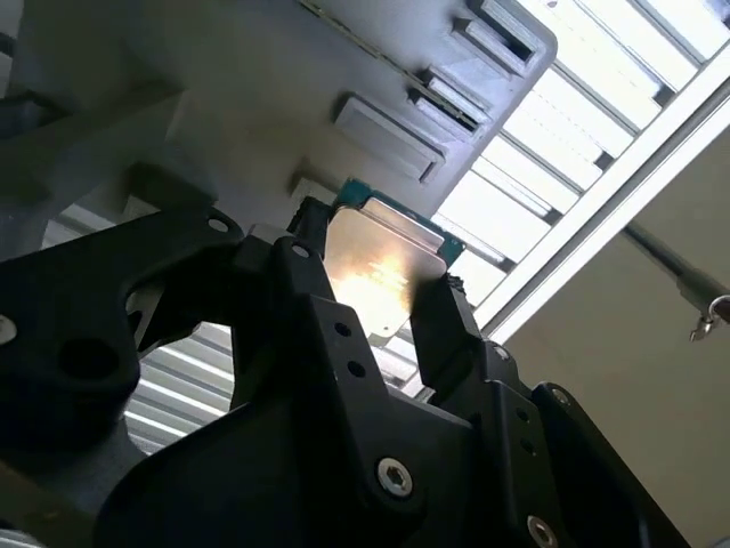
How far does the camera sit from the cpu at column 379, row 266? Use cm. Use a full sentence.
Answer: From where the picture was taken, the cpu at column 379, row 266 is about 14.3 centimetres away.
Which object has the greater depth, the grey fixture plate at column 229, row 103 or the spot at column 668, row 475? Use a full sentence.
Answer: Of the grey fixture plate at column 229, row 103 and the spot at column 668, row 475, the camera is farther from the spot at column 668, row 475.
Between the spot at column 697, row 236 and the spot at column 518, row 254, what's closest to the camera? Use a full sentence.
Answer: Between the spot at column 518, row 254 and the spot at column 697, row 236, the nearer to the camera turns out to be the spot at column 518, row 254.
